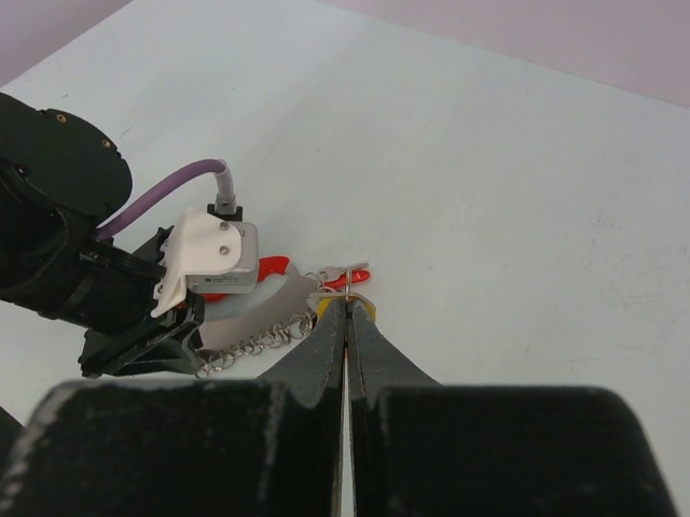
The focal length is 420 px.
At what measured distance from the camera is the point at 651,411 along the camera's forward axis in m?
0.35

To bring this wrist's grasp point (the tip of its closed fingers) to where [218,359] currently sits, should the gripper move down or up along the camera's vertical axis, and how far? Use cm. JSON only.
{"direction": "down", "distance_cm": 7.6}

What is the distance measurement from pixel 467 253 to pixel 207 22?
571mm

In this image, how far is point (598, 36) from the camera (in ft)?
1.70

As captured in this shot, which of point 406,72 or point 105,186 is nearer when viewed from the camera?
point 105,186

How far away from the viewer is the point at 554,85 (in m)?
0.56

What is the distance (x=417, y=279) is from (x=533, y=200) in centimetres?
16.7

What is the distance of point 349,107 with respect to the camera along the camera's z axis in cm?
56.0

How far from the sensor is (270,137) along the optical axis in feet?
1.77

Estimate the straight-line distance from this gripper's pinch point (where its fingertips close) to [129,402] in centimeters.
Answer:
11.7

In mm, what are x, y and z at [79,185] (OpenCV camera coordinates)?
(-130, -36, 201)

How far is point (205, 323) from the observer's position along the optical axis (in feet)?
1.36

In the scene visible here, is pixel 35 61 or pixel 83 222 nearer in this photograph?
pixel 83 222

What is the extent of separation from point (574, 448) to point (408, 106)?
571 millimetres

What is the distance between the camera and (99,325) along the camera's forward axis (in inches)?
10.25

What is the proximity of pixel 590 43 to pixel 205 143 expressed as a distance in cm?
50.6

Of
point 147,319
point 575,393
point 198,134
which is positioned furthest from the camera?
point 198,134

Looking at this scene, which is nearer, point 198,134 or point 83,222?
point 83,222

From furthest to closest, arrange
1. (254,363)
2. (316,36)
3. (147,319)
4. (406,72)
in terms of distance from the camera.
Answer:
(316,36) → (406,72) → (254,363) → (147,319)

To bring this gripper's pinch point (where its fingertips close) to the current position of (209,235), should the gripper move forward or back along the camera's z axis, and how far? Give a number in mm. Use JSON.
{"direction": "forward", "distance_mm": 100}

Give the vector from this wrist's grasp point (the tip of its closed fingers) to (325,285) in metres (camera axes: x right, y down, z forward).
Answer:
(-0.024, 0.009, 0.279)

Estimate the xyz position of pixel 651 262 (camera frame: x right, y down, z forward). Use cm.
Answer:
(30.9, 0.2, 42.6)

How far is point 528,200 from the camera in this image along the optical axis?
471 mm

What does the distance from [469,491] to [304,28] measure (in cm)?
73.7

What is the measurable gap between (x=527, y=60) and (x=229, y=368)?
1.836 feet

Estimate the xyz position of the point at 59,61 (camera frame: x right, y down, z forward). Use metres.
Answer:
(-0.447, -0.306, 0.642)

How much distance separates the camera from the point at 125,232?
474 millimetres
